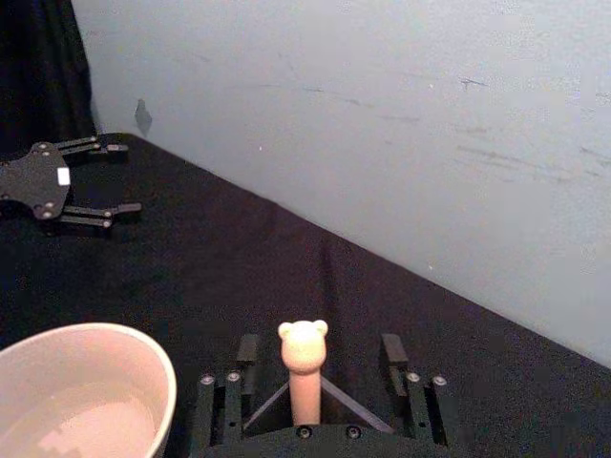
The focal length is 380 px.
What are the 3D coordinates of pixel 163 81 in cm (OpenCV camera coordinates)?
(-24.5, -26.0, 65.6)

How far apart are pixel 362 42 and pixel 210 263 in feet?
0.987

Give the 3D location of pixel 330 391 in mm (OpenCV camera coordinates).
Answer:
(13, 76, 174)

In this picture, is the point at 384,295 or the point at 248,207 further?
the point at 248,207

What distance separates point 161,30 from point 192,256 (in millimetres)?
396

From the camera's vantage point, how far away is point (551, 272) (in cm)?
35.8

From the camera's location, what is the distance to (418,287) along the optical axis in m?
0.426

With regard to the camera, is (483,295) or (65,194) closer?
(65,194)

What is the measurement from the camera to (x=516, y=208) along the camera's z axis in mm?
357

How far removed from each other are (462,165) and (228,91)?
0.355m

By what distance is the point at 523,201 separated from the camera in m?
0.351

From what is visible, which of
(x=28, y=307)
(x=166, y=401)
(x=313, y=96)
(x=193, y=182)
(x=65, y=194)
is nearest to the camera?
(x=166, y=401)

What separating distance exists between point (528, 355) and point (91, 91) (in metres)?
0.969

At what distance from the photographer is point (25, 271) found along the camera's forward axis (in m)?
0.422

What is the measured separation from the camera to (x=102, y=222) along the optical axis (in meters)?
0.306

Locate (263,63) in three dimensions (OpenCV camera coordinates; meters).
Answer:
(-0.053, -0.219, 0.494)

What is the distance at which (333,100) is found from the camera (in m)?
0.445

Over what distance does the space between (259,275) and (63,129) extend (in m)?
0.697

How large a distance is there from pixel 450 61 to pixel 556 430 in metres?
0.328

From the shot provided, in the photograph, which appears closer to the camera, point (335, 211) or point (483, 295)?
point (483, 295)

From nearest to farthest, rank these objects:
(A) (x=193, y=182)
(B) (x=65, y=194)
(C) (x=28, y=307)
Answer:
(B) (x=65, y=194), (C) (x=28, y=307), (A) (x=193, y=182)

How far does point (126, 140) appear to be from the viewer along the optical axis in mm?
760

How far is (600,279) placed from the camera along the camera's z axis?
0.333 meters
